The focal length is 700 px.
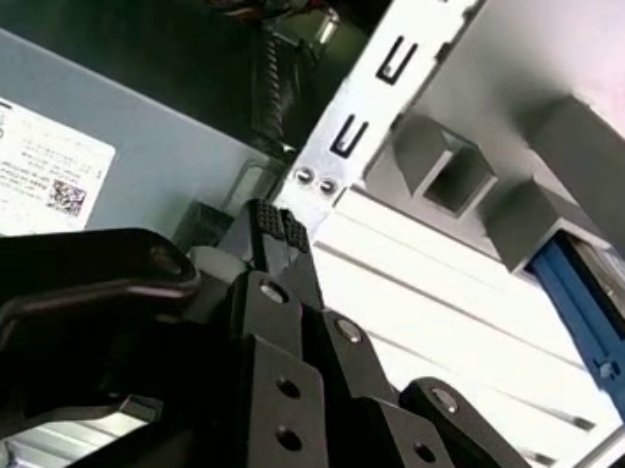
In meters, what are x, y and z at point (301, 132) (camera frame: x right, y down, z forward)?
(-0.004, -0.033, 0.233)

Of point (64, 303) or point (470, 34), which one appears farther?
point (470, 34)

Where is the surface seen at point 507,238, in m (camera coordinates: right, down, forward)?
(0.101, 0.003, 0.382)

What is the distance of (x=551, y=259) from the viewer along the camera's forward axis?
1.171ft

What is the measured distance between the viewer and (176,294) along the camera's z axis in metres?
0.108

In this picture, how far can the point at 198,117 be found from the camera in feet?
0.651

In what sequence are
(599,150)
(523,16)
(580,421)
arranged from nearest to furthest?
(599,150) < (523,16) < (580,421)

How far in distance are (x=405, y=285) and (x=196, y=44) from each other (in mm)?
218

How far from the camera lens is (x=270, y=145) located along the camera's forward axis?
21.0 centimetres

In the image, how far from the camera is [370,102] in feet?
0.596

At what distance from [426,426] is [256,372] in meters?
0.029

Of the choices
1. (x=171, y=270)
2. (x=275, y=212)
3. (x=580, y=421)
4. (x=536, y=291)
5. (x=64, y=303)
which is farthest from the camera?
(x=580, y=421)

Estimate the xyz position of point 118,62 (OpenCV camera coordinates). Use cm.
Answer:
(-5.7, -5.0, 20.1)

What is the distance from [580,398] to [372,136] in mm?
358

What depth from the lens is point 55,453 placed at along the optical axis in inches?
18.62

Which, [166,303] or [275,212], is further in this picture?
[275,212]

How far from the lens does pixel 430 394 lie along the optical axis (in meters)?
0.121

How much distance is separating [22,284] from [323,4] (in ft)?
0.419

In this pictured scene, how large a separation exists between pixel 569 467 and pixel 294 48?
36.5 cm

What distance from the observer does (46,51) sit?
0.184 meters

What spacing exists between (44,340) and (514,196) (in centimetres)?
33.4

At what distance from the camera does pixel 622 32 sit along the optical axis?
0.354 meters

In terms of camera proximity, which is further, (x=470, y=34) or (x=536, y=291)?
(x=536, y=291)
